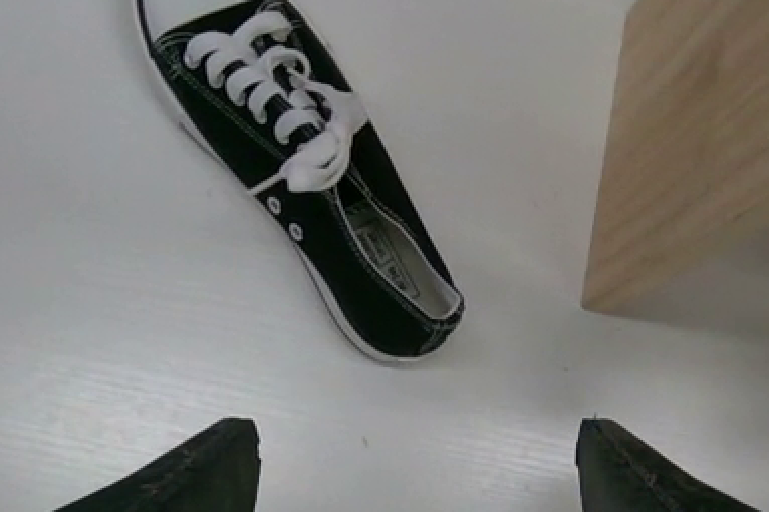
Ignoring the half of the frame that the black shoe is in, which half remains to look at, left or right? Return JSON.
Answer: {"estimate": "right"}
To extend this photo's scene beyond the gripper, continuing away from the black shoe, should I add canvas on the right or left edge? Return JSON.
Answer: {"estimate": "right"}
